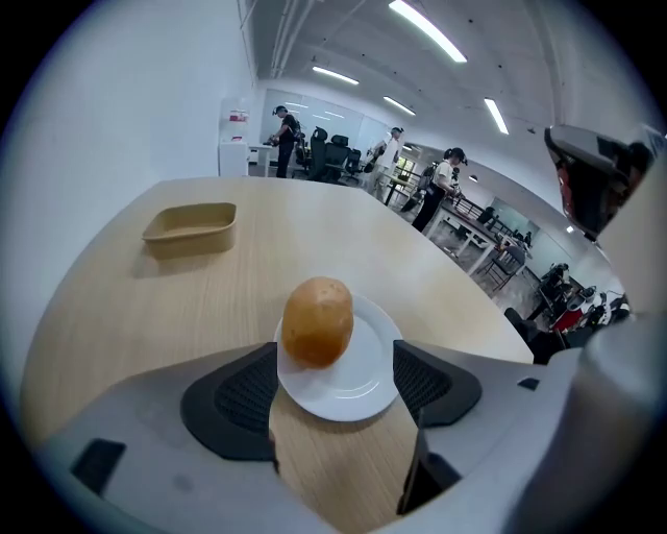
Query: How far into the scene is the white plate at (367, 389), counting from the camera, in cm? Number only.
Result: 13.2
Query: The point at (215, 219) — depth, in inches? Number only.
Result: 10.3
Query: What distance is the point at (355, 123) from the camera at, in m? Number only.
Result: 3.682
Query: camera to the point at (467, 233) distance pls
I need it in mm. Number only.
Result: 3459
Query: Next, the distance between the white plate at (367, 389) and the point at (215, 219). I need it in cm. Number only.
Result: 37.1
